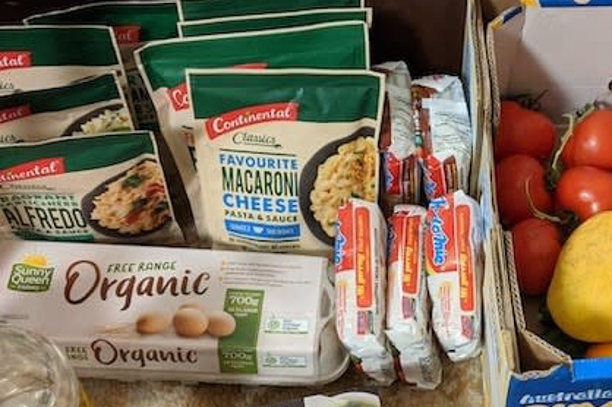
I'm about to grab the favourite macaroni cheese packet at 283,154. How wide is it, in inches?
6.1 inches
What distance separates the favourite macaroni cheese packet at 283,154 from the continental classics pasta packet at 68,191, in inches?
6.5 inches
